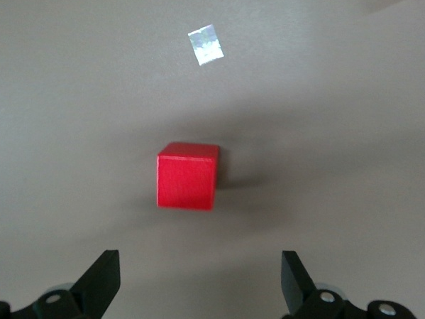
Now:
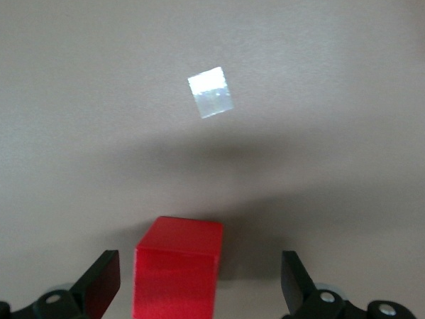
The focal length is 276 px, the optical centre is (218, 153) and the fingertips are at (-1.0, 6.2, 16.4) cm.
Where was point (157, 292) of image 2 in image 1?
[173, 186]
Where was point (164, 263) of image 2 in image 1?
[178, 166]
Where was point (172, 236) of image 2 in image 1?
[182, 151]
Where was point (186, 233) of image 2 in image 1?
[192, 150]
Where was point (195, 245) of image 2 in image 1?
[199, 155]
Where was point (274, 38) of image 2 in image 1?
out of view
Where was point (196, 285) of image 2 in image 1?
[200, 181]
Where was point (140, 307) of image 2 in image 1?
[162, 197]
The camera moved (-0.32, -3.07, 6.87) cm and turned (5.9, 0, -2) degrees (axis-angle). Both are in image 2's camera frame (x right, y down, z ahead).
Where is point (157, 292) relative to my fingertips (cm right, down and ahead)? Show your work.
In image 1: (173, 186)
Lens distortion: small
Corrected for the turn = (173, 186) rotated by (-5.9, 0, 2) degrees = (171, 214)
Shift in y = 214 - 292 = -78 px
Pixels from centre = 214 - 153 = 61 px
Depth = (focal length * move down - pixels from centre * move ahead) / shift = (276 * (-3.07) - 61 * 6.87) / (-78) = (-847.32 - 419.07) / (-78) = -1266.39 / (-78) = 16.2 cm
Right of the camera = (x - centre x) * depth / focal length = (157 - 218) * 16.2 / 276 = -3.6 cm
Down from the camera = (y - centre y) * depth / focal length = (292 - 153) * 16.2 / 276 = 8.2 cm
Offset = (right, down, depth) - fingertips = (-3.6, 8.2, 16.2) - (-1.0, 6.2, 16.4) = (-2.6, 2.0, -0.2) cm
Between the fingers? no
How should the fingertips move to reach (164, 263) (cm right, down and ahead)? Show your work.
In image 1: (178, 166)
Lens distortion: small
Corrected for the turn = (178, 166) rotated by (-5.9, 0, 2) degrees = (177, 193)
Shift in y = 193 - 263 = -70 px
Pixels from centre = 193 - 153 = 40 px
Depth = (focal length * move down - pixels from centre * move ahead) / shift = (276 * (-3.07) - 40 * 6.87) / (-70) = (-847.32 - 274.8) / (-70) = -1122.12 / (-70) = 16.0 cm
Right of the camera = (x - centre x) * depth / focal length = (164 - 218) * 16.0 / 276 = -3.1 cm
Down from the camera = (y - centre y) * depth / focal length = (263 - 153) * 16.0 / 276 = 6.4 cm
Offset = (right, down, depth) - fingertips = (-3.1, 6.4, 16.0) - (-1.0, 6.2, 16.4) = (-2.1, 0.2, -0.4) cm
Between the fingers? maybe
